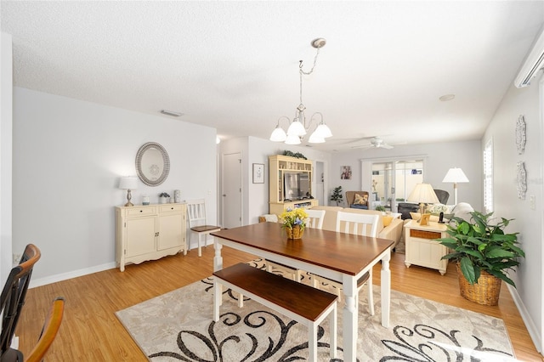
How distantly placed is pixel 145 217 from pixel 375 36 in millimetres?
3724

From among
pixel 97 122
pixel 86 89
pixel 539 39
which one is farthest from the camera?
pixel 97 122

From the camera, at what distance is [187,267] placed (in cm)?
367

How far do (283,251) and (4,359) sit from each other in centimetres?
155

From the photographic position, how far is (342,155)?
888cm

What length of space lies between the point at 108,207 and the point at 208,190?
1776 millimetres

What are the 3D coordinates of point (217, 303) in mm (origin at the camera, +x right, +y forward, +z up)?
(-515, 2246, -1154)

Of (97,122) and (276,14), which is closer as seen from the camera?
(276,14)

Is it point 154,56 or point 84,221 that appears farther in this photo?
point 84,221

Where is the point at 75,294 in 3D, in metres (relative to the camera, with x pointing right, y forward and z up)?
(-2.28, 2.77, -1.32)

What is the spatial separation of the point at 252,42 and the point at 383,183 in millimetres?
7465

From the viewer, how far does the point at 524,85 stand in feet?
6.72

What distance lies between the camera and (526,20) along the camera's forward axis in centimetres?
168

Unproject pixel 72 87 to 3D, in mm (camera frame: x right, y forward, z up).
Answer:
(-2373, 2848, 1118)

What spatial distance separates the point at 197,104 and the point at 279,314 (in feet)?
9.47

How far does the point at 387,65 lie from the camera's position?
91.8 inches

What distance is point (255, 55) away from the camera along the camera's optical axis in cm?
213

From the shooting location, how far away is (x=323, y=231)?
2605mm

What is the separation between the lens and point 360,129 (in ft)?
16.5

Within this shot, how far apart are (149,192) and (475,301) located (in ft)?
15.2

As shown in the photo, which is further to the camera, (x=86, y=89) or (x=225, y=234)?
(x=86, y=89)

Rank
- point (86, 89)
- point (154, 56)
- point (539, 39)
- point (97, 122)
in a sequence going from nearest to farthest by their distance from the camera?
point (539, 39) → point (154, 56) → point (86, 89) → point (97, 122)

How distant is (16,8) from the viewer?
5.20 ft
